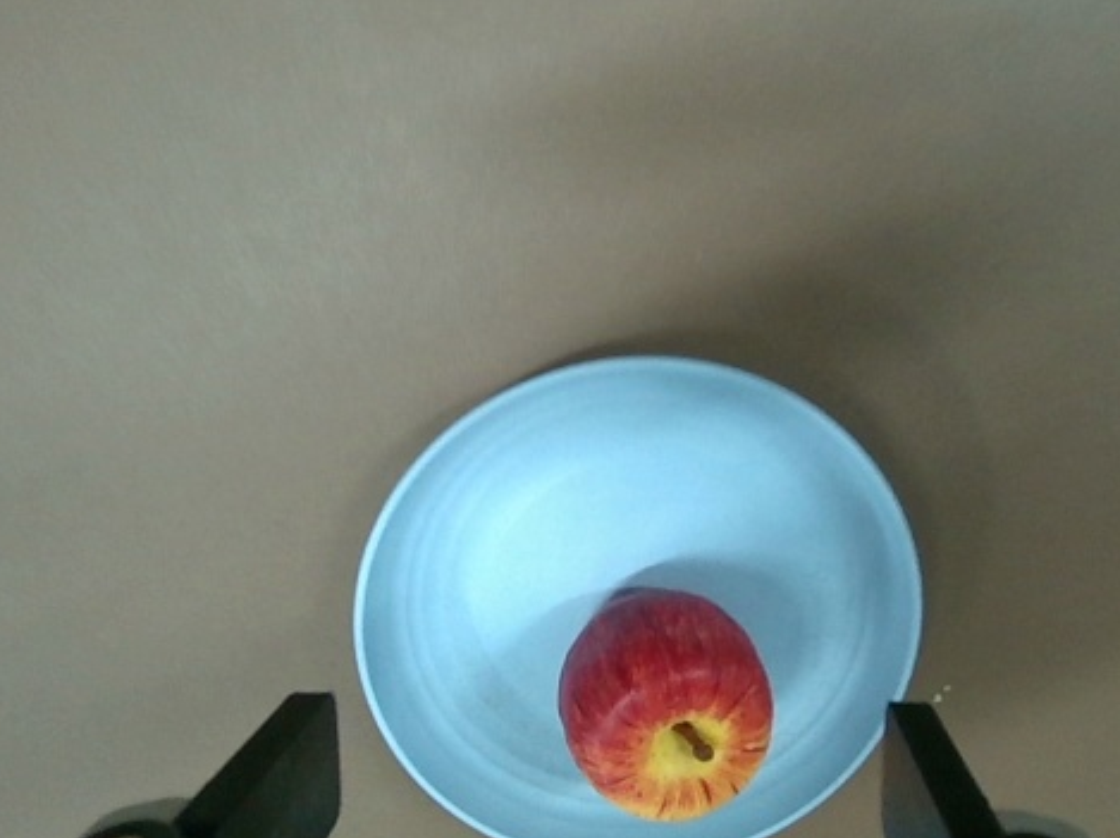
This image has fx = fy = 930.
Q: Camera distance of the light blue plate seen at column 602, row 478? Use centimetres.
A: 32.8 centimetres
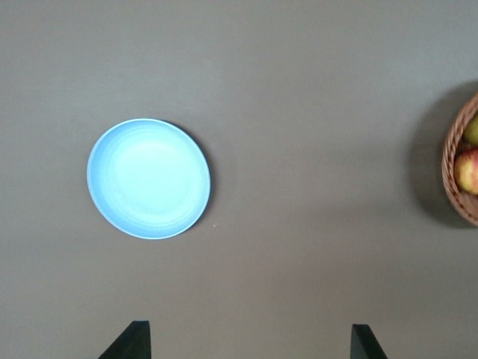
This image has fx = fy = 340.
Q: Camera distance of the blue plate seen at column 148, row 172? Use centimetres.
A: 56.9 centimetres
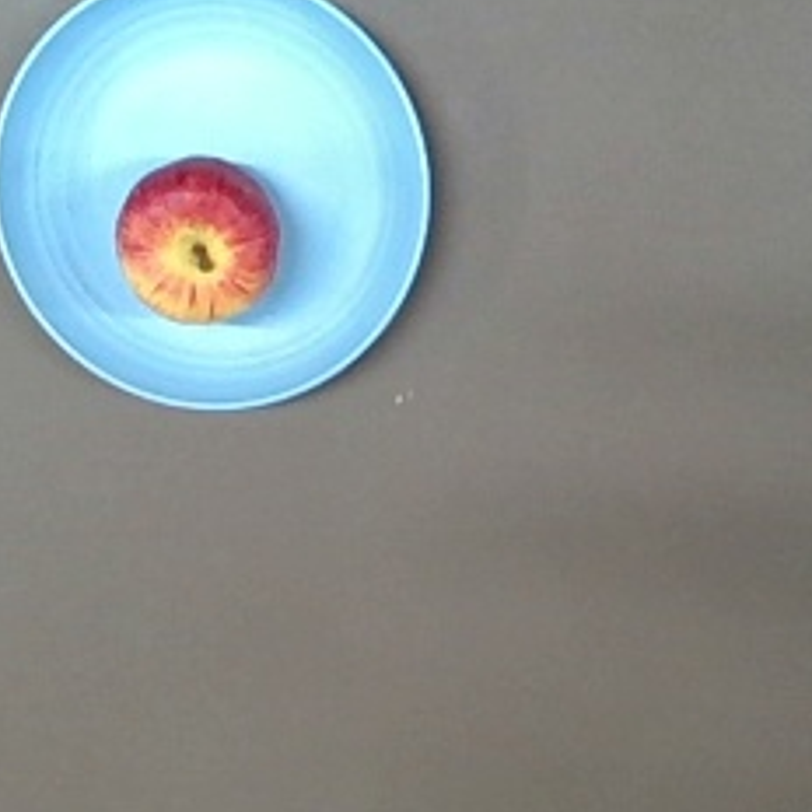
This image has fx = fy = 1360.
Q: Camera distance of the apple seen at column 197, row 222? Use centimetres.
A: 57.5 centimetres
